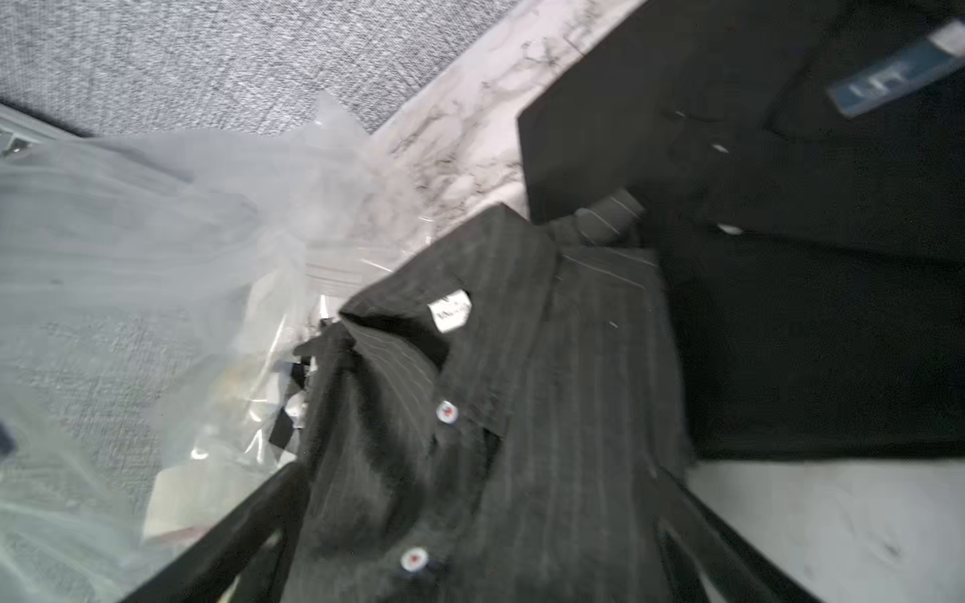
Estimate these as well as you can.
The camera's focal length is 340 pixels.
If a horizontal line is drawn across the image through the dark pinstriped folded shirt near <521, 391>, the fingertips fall below it.
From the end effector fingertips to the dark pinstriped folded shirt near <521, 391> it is 8.6 cm.
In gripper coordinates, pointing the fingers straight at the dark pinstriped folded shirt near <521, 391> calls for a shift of 2.6 cm right and 3.4 cm down.
